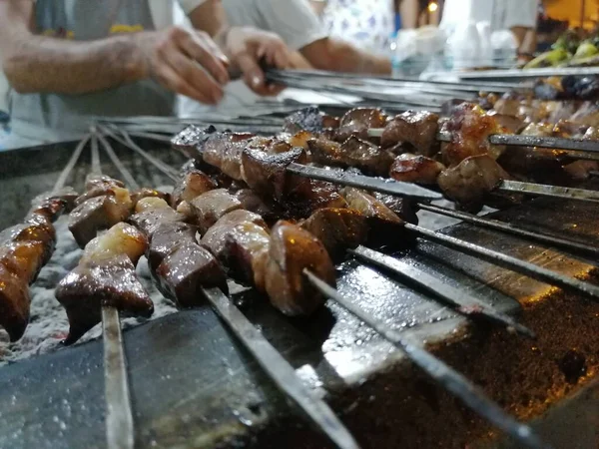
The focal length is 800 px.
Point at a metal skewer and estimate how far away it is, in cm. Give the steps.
Position in the image: (440, 290)
Edges: (348, 250), (534, 336)
Apparent span = √((534 − 348)² + (336 − 250)²) = 205 px
True span ≈ 10.0 cm
Depth = focal length × true span / apparent span = 800 × 10.0 / 205 = 39.0 cm
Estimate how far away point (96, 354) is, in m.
0.378
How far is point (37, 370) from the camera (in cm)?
37.1
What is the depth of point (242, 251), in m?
0.437
